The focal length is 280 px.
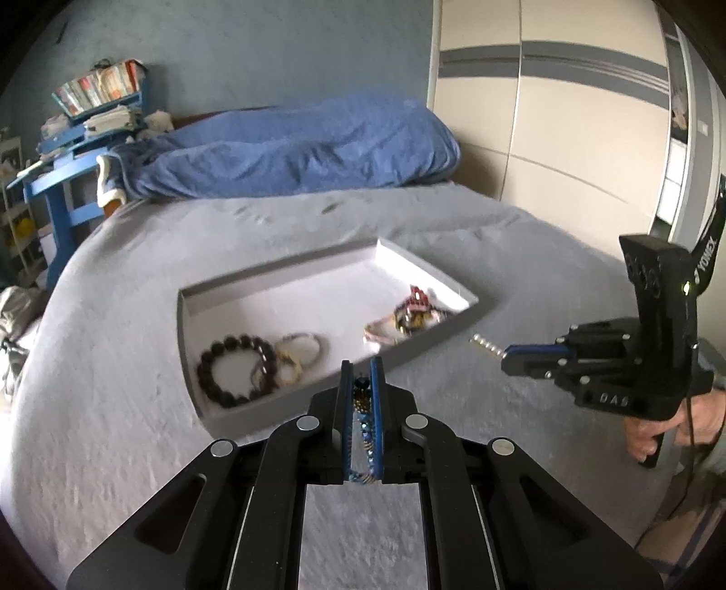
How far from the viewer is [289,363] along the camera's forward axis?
246 millimetres

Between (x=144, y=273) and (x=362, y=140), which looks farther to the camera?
(x=362, y=140)

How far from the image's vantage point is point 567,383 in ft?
0.480

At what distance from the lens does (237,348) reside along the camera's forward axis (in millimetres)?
257

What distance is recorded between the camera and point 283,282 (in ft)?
1.160

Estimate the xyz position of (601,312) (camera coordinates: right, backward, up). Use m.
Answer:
(0.404, -0.347, -0.021)

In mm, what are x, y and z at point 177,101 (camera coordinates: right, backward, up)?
(-1070, -1035, 1143)

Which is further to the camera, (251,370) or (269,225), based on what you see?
(269,225)

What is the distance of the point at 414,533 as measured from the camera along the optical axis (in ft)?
0.421

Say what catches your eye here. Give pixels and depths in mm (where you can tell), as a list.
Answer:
- black bead bracelet (234, 371)
- wardrobe (567, 127): 883 mm
- blue beaded bracelet (363, 416)
- blue duvet (291, 150): 846 mm
- grey jewelry tray (317, 272): 378 mm
- ring bangle (299, 349)

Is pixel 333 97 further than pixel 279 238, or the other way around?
pixel 333 97

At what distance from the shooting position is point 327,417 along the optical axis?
0.083 meters

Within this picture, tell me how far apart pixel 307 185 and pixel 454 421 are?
2.898 feet

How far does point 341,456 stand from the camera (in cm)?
6.7

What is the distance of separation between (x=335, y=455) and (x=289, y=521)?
26 mm

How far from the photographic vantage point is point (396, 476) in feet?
0.206

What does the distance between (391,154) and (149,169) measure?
0.866 m

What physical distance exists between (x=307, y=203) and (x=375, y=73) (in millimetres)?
1495
